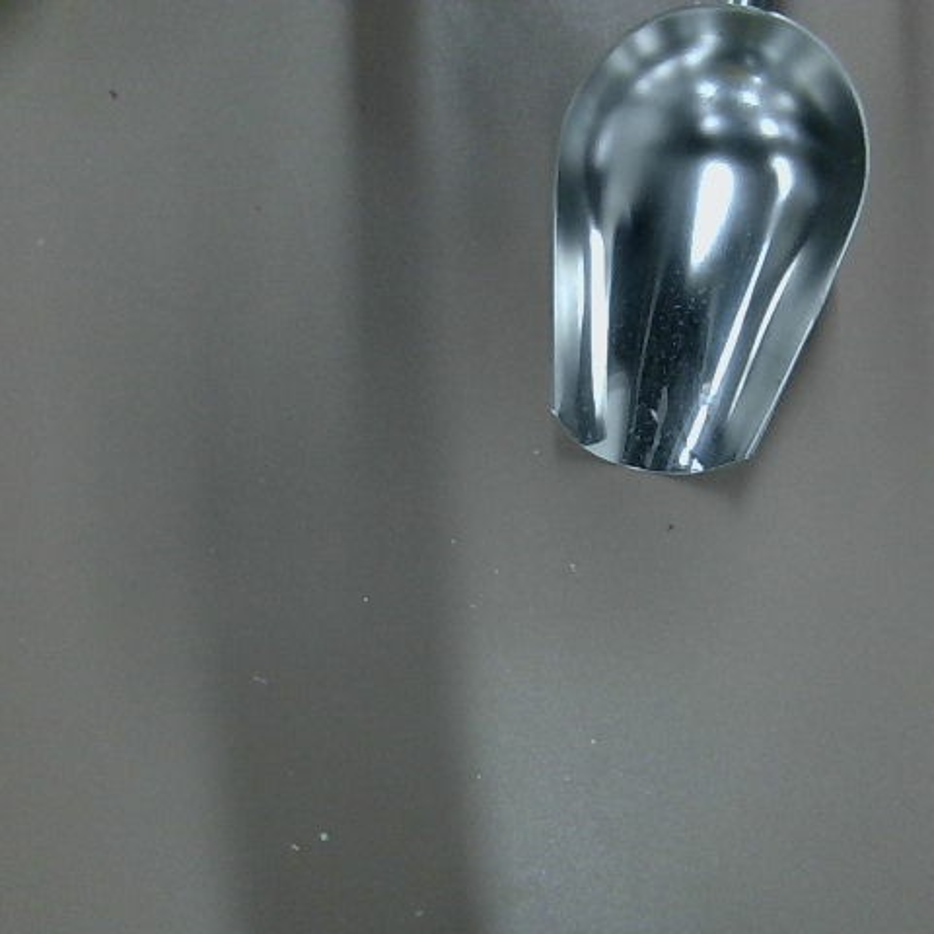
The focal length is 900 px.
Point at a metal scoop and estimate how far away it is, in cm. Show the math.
Location: (713, 166)
Opposite edges: (554, 225), (843, 251)
Size in the image = √((843 - 554)² + (251 - 225)²) = 290 px
Real size ≈ 9.5 cm
Depth = focal length · real size / size in the image = 900 · 9.5 / 290 = 29.5 cm
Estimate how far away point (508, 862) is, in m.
0.324
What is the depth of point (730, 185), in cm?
29.8
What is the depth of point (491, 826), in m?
0.324
